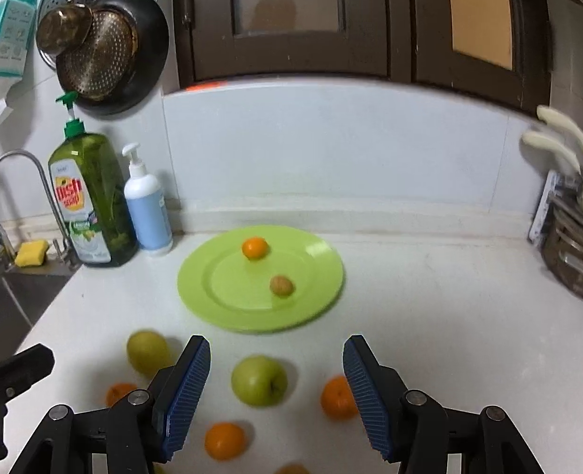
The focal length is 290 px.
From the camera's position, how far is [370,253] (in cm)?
44.4

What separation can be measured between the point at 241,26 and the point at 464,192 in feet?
1.60

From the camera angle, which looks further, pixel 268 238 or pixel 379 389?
pixel 268 238

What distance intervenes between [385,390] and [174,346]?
278 millimetres

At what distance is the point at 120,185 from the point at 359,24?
474mm

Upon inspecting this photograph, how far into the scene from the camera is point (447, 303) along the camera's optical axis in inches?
13.43

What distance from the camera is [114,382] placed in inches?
9.35

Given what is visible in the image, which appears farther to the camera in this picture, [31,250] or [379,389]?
[31,250]

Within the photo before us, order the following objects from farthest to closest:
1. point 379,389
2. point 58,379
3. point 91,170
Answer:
point 91,170 > point 58,379 > point 379,389

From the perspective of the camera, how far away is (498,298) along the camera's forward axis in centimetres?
34.0

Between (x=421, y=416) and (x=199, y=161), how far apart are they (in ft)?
1.53

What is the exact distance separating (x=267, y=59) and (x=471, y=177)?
0.41 m

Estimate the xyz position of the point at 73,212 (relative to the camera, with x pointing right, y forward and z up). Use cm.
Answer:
(-33.3, 35.3, 4.6)

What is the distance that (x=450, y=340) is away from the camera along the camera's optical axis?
28.8cm

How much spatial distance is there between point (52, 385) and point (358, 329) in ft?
1.22

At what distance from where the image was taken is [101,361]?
0.26 meters

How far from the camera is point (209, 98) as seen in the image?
1.304 ft

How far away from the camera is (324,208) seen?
0.48 m

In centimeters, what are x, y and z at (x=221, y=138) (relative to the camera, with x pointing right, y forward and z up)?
(-11.0, 43.2, 15.8)

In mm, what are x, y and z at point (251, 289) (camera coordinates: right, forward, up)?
(-51, 367, -68)

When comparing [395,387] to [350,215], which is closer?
[395,387]

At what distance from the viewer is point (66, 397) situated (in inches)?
8.22

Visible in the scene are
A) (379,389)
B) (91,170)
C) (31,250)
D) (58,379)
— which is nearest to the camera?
(379,389)
